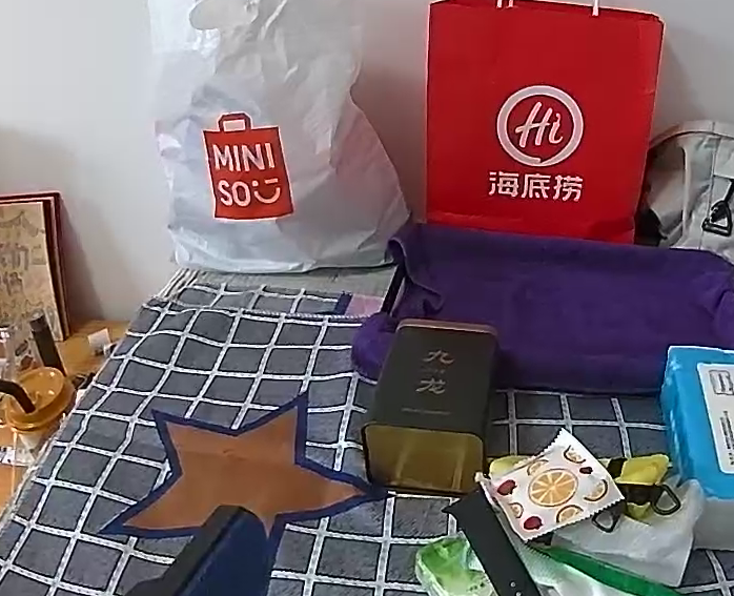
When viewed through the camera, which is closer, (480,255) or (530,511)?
(530,511)

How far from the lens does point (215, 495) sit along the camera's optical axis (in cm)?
43.7

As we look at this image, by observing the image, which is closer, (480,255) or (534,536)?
(534,536)

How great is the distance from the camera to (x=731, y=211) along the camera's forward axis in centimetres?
61.0

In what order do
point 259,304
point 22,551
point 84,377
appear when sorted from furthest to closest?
1. point 84,377
2. point 259,304
3. point 22,551

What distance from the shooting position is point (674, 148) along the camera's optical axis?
2.109 ft

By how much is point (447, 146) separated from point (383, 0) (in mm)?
205

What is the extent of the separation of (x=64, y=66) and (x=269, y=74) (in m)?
0.433

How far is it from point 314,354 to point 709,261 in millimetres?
419

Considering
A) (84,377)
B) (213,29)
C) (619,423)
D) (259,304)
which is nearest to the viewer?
(619,423)

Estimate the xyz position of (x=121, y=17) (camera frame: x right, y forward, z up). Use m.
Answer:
(-0.340, 0.748, 0.357)

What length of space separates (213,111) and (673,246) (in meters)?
0.512

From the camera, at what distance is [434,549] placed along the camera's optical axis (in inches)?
14.18

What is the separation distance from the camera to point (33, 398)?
596mm

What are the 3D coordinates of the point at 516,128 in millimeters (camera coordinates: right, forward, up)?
(145, 624, 172)

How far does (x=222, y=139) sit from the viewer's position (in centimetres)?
59.7

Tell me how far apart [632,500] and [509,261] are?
37.6 cm

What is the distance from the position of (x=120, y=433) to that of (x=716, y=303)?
0.570 m

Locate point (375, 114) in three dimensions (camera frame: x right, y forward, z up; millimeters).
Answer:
(4, 764, 221)

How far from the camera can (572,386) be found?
1.647 feet

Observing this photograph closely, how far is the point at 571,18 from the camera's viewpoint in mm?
556

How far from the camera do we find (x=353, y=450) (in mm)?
465

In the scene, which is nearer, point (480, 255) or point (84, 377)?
point (480, 255)
